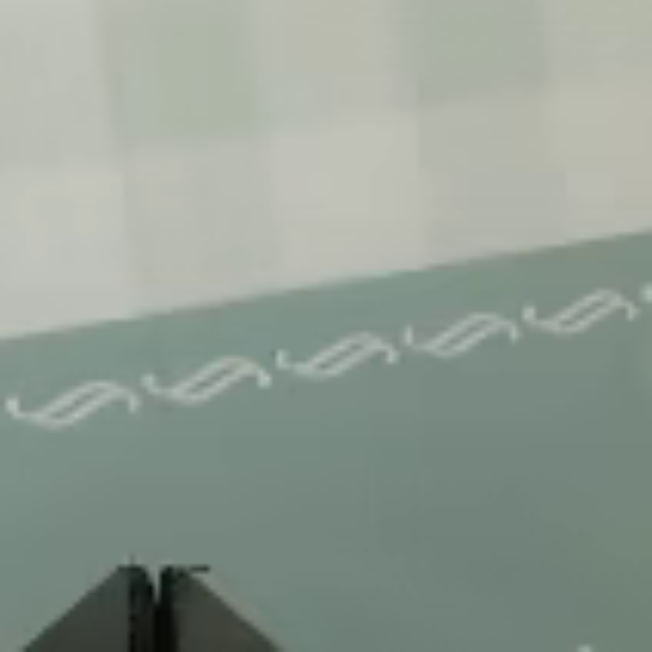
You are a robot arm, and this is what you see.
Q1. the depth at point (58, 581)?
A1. roughly 356 millimetres

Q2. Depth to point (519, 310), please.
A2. roughly 393 millimetres

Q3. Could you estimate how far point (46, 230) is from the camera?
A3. roughly 353 millimetres

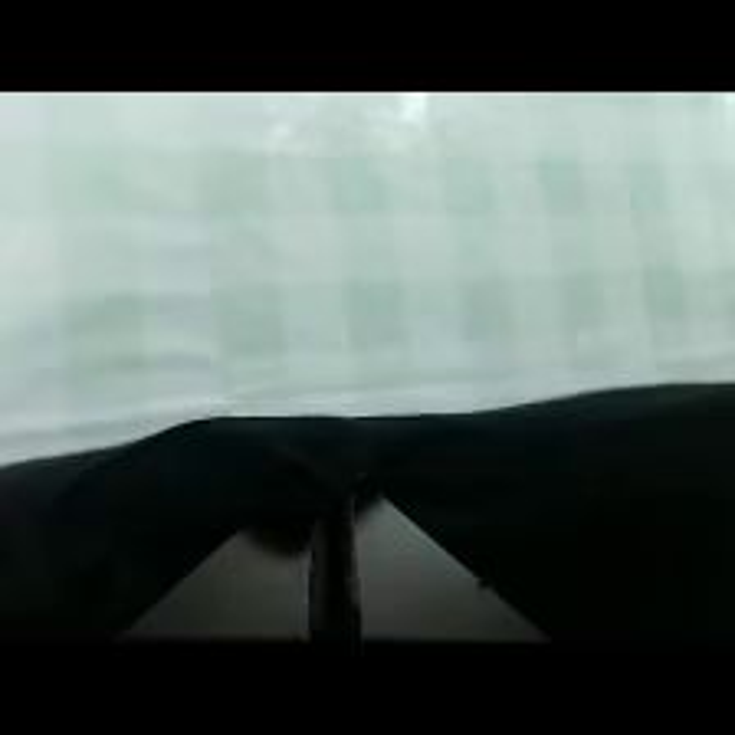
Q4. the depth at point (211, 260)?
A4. roughly 420 millimetres

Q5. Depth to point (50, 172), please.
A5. roughly 392 millimetres

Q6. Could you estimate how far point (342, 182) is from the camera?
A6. roughly 459 millimetres

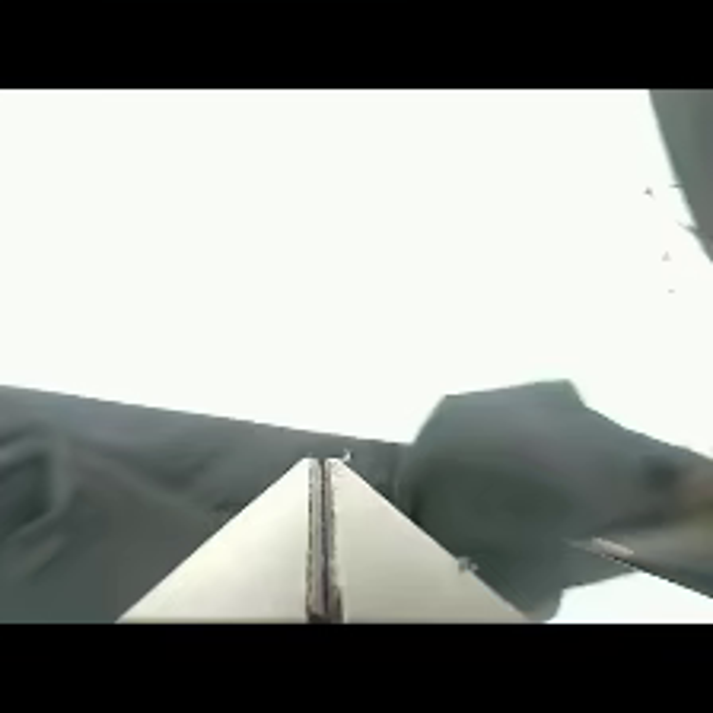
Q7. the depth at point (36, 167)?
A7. roughly 454 millimetres

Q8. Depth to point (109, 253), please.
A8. roughly 473 millimetres

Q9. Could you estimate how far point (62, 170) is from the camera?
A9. roughly 462 millimetres

